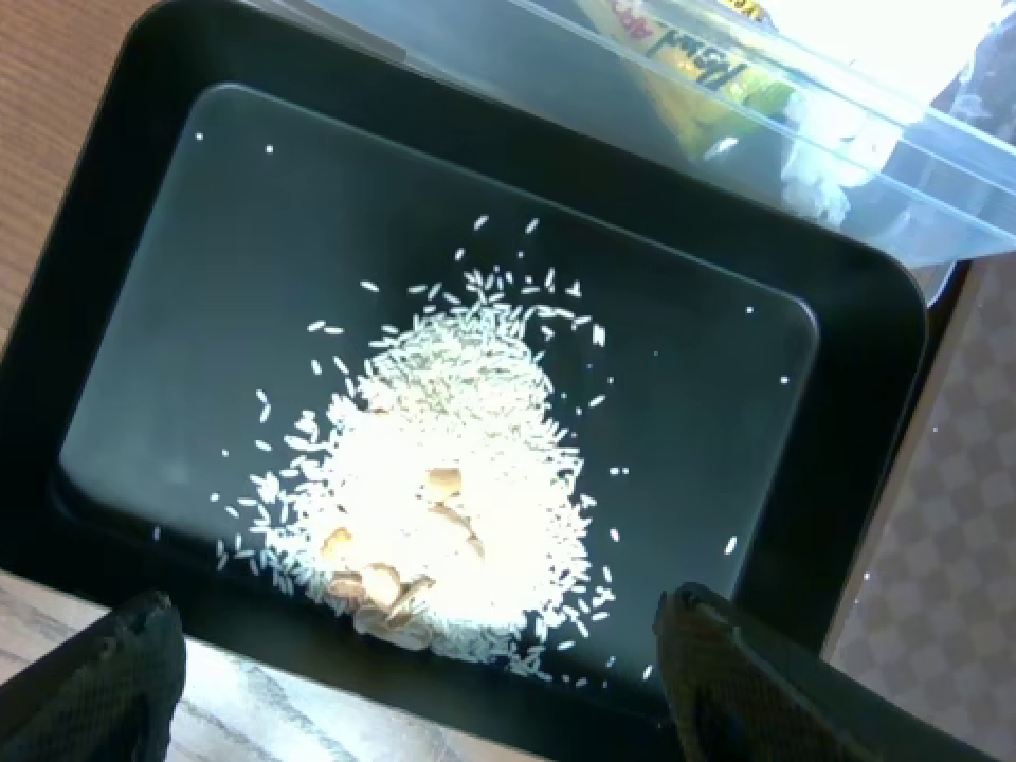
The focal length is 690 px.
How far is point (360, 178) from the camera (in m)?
0.247
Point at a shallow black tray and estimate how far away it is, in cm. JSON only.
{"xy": [246, 231], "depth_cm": 24.5}
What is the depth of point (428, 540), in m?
0.241
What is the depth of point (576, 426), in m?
0.250
